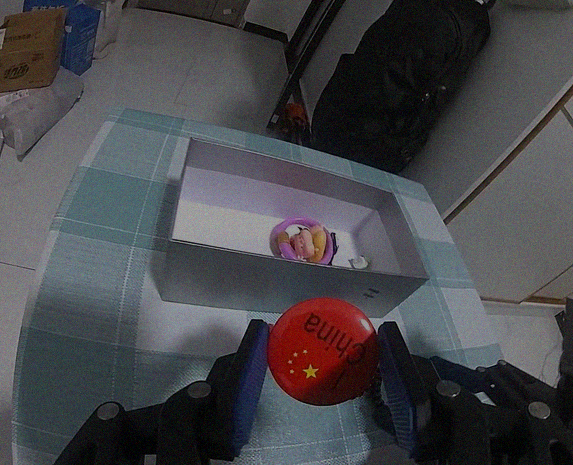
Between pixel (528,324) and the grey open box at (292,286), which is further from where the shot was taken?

Pixel (528,324), it's more distant.

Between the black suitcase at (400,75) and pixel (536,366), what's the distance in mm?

1339 millimeters or so.

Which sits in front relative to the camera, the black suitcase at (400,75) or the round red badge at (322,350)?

the round red badge

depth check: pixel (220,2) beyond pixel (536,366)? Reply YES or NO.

YES

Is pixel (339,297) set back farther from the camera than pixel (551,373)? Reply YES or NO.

NO

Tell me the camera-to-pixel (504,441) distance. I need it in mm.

Roughly 51 millimeters.

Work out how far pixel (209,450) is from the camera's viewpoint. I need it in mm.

Its depth is about 60 millimeters.

